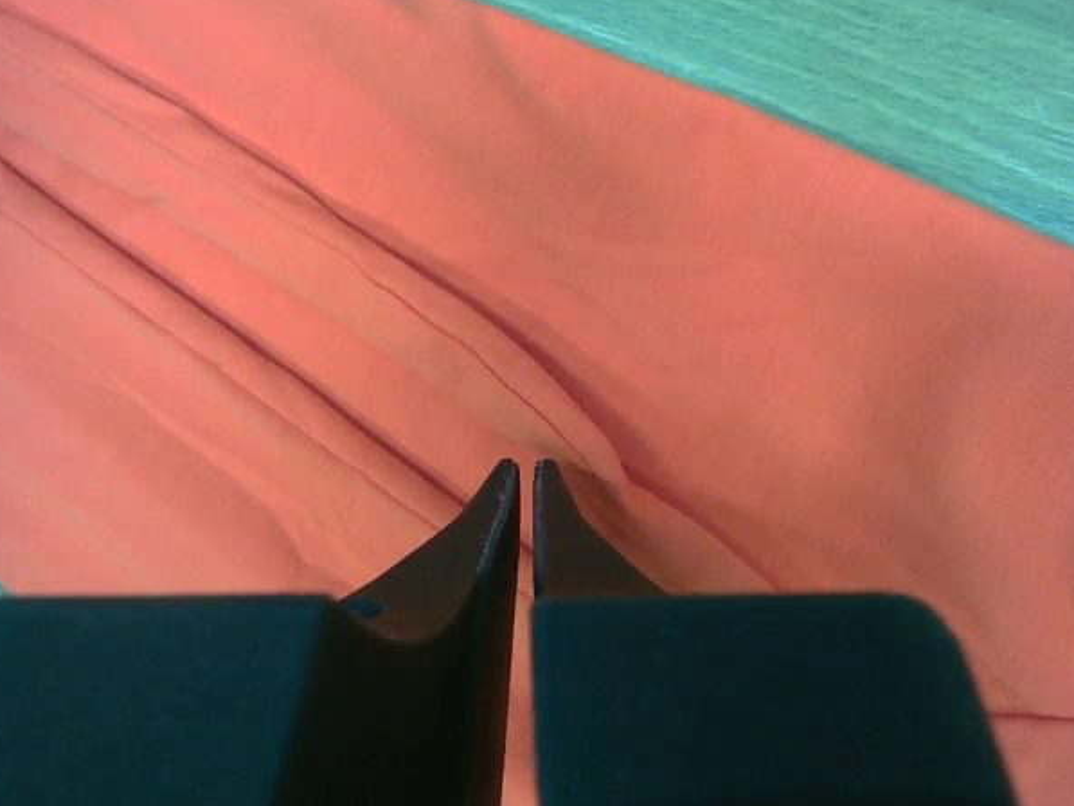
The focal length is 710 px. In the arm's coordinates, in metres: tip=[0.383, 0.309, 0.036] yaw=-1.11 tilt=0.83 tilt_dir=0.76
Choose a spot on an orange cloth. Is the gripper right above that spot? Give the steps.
Orange cloth: at (695, 216)
Spot straight below the gripper: (539, 467)
Offset right in the image ≈ 0.033 m
Offset up in the image ≈ 0.054 m
Image right, in the arm's axes = (cos(yaw), sin(yaw)) = (cos(-1.11), sin(-1.11)) = (0.445, -0.896)
Image up, in the arm's axes = (-sin(yaw), cos(yaw)) = (0.896, 0.445)
Move = offset right * image right + offset up * image up = 0.033 * (0.445, -0.896) + 0.054 * (0.896, 0.445) = (0.063, -0.006) m
Goal = tip + move = (0.383, 0.309) + (0.063, -0.006) = (0.446, 0.303) m
Length of the move = sqrt(0.063^2 + (-0.006)^2) = 0.063 m
Lined up (within 0.02 m)? 0.063 >= 0.02, so no
